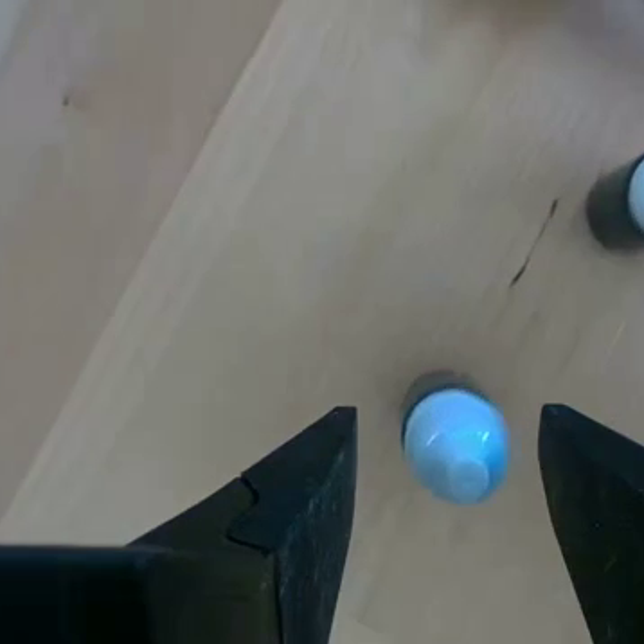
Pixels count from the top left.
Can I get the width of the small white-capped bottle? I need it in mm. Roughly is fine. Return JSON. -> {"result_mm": 18}
